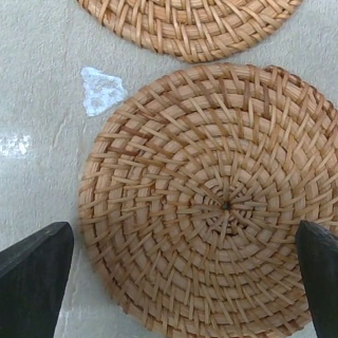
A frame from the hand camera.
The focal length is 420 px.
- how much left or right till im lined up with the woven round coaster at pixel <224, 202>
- About 0.015 metres right.
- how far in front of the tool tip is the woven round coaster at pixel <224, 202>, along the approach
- 0.010 metres forward.
